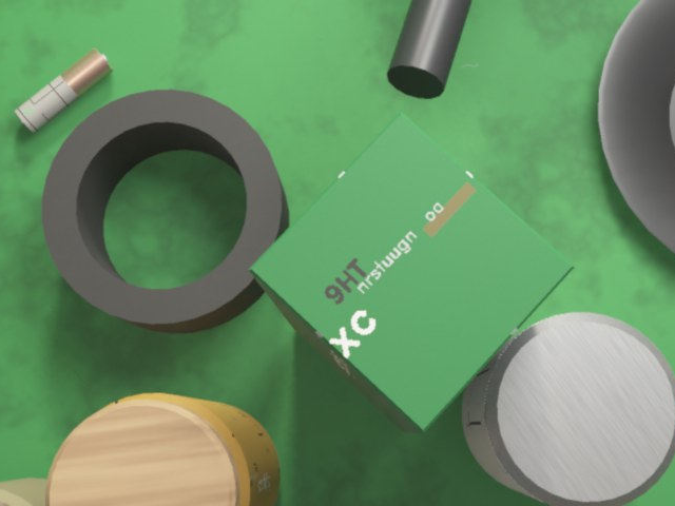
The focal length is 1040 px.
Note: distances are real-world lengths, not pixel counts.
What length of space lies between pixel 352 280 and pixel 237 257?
0.157m

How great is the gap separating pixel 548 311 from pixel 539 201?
0.178 ft

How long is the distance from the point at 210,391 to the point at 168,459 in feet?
0.498

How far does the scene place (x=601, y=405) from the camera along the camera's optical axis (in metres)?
0.381

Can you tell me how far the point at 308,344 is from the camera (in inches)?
19.63

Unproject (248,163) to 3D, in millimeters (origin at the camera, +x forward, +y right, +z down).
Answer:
(465, -40, -40)

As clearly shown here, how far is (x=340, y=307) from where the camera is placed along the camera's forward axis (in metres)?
0.308

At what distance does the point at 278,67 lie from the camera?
1.714ft

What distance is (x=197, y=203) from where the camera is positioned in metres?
0.512

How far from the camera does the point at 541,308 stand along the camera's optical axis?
49.8 cm

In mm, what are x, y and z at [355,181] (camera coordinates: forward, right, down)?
(314, 6, -22)

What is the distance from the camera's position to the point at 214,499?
1.122ft

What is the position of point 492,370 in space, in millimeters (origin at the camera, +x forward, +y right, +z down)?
(391, 59, 45)

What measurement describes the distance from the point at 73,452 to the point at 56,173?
0.533 feet

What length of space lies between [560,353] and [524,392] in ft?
0.065

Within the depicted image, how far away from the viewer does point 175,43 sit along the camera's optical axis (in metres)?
0.526

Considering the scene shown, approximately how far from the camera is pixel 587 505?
377 millimetres

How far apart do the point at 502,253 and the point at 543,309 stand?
197 mm
